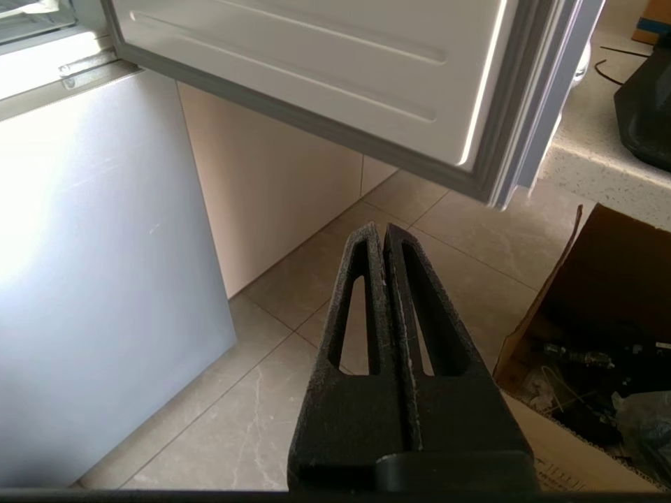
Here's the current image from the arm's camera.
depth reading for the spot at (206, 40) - 56.4 cm
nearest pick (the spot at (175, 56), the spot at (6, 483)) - The spot at (175, 56)
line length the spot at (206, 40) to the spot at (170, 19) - 6.4 cm
